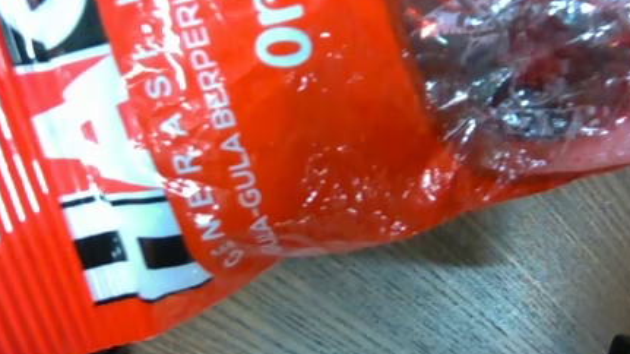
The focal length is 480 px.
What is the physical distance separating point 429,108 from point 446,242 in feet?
0.172

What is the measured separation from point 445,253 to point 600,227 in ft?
0.139

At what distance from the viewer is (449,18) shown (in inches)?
2.41

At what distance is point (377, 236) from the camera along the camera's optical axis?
70 mm

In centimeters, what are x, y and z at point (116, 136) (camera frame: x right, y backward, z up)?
(-2.6, -6.6, 0.5)

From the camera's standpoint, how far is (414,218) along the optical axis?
0.069 m

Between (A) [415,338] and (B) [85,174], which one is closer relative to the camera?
(B) [85,174]

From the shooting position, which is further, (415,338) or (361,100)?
(415,338)

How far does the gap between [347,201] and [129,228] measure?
0.102ft

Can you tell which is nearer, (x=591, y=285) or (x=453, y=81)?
(x=453, y=81)

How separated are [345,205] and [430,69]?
0.022m

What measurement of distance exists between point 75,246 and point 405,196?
1.90 inches

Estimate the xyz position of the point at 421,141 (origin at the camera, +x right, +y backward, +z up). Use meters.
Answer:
(0.015, -0.065, 0.005)

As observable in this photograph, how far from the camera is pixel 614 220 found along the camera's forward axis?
0.113m

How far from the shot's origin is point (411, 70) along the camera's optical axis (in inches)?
2.44

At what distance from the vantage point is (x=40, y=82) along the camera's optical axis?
2.60 inches

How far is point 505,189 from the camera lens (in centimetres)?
7.0

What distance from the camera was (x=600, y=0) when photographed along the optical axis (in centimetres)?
6.0

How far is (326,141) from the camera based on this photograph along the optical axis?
6.4cm

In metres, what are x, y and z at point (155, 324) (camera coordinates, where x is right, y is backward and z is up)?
(-0.024, -0.075, -0.022)

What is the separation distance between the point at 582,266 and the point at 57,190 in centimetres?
11.6
